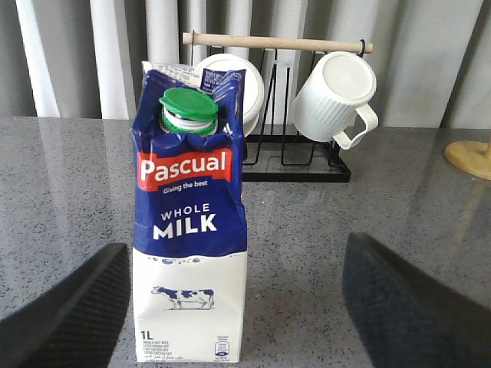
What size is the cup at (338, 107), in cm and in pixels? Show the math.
Physical size ~ 11.5 cm
Endpoints: (317, 141), (367, 62)
Size in the image = sqrt((367 - 317)**2 + (141 - 62)**2) = 93 px
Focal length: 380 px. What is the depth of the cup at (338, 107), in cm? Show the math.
Depth = focal length * physical size / size in the image = 380 * 11.5 / 93 = 47.0 cm
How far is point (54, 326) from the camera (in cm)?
6.8
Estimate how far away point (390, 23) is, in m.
0.647
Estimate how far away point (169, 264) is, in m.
0.217
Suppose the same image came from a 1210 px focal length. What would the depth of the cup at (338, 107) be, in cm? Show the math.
Depth = focal length * physical size / size in the image = 1210 * 11.5 / 93 = 149.6 cm
